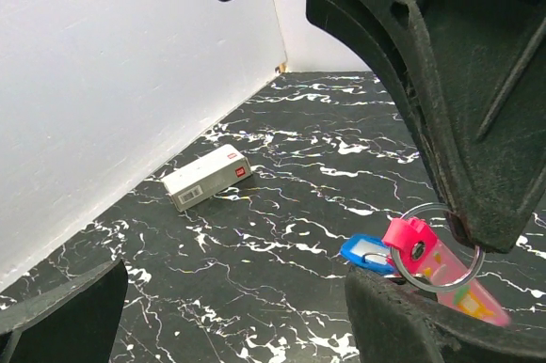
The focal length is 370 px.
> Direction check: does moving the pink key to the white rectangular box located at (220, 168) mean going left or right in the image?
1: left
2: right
1: left
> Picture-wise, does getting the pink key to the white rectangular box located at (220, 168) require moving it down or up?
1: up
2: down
1: up
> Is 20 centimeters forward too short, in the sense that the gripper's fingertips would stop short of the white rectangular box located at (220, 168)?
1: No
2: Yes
2: Yes
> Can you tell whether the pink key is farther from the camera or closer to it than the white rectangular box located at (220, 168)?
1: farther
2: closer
2: closer
